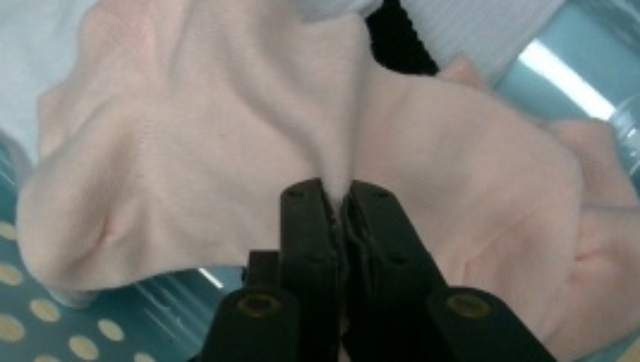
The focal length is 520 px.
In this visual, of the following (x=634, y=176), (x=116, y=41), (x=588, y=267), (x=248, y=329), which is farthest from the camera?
(x=634, y=176)

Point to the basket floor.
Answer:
(212,279)

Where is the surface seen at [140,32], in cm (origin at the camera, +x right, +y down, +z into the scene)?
(-4.3, -3.6, 12.3)

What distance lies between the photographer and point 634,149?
0.163m

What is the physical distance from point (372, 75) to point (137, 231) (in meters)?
0.072

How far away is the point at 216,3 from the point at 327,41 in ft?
0.082

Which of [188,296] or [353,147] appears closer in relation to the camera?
[353,147]

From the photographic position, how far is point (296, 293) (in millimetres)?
77

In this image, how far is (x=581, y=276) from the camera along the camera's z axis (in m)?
0.098

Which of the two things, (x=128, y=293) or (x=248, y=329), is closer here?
(x=248, y=329)

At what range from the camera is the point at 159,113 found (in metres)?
0.130

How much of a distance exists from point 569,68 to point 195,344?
0.147 m

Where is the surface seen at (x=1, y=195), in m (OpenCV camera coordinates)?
(-0.106, 0.005, 0.166)

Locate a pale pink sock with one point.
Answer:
(200, 121)

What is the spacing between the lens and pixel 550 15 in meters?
0.160

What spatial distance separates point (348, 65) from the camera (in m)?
0.112

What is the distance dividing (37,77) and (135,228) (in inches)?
2.40

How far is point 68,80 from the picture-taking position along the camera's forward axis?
5.66 inches

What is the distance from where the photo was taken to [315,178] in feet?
0.362
